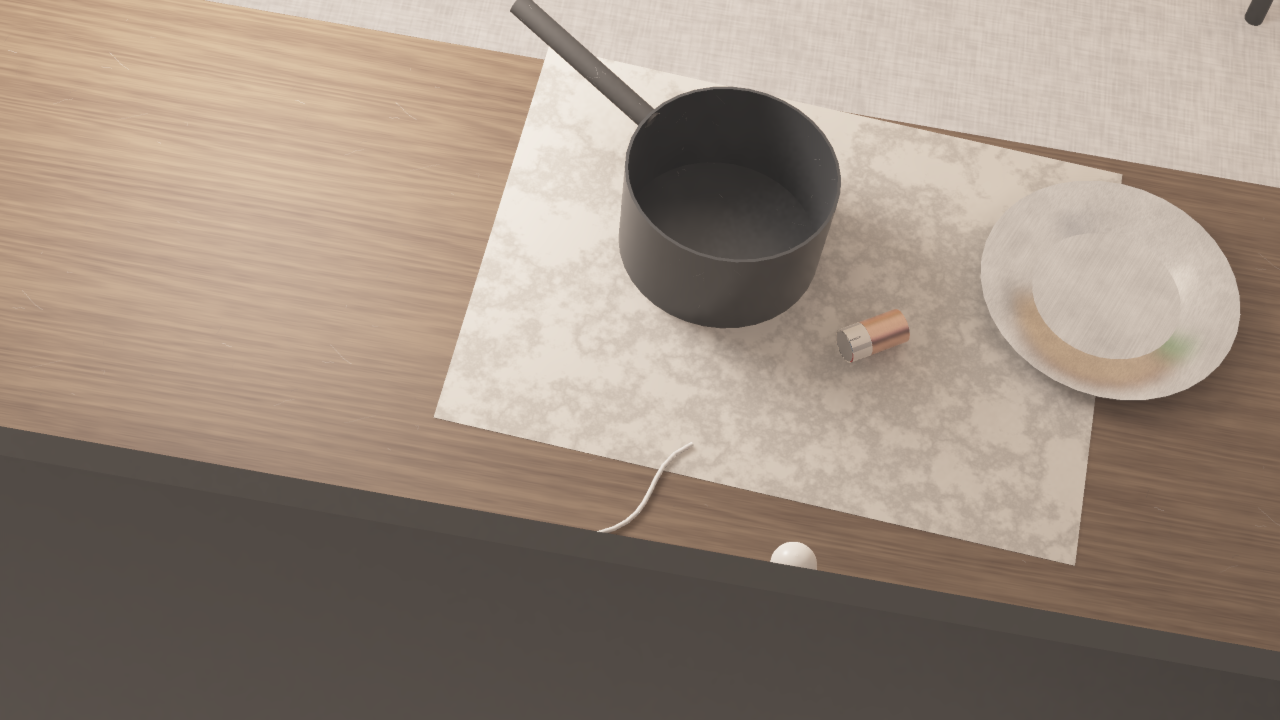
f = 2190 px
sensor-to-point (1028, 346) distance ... 2.1 m
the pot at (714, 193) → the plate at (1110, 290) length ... 0.4 m
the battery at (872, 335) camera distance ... 2.0 m
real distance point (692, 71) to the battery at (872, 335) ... 1.1 m
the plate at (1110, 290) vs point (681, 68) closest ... the plate at (1110, 290)
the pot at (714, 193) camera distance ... 2.1 m
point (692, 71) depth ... 3.1 m
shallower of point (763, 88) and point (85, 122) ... point (85, 122)
